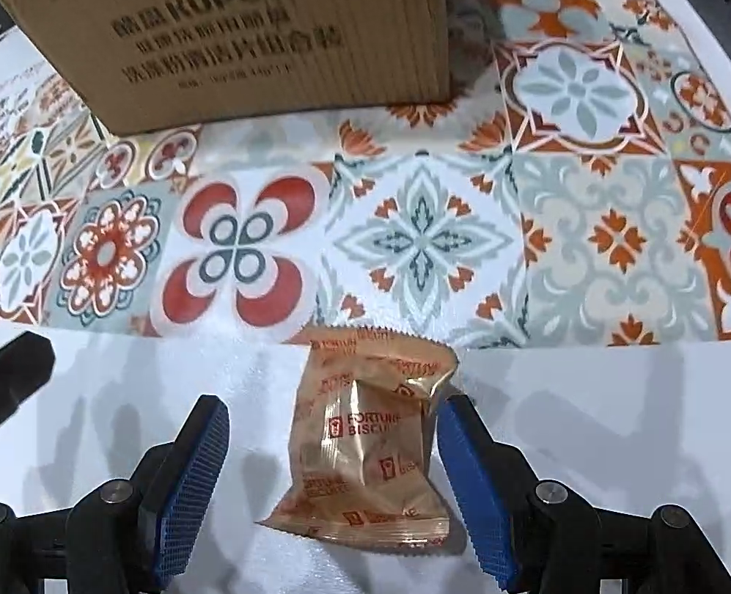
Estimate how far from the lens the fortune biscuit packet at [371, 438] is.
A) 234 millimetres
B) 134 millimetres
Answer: B) 134 millimetres
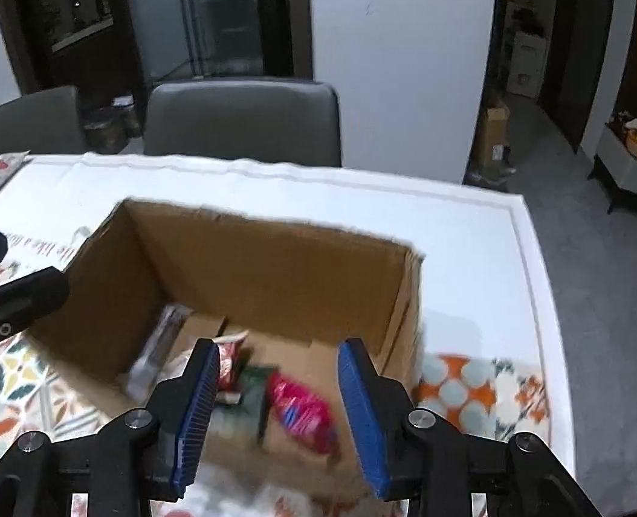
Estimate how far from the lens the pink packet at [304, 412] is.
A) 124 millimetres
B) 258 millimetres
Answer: B) 258 millimetres
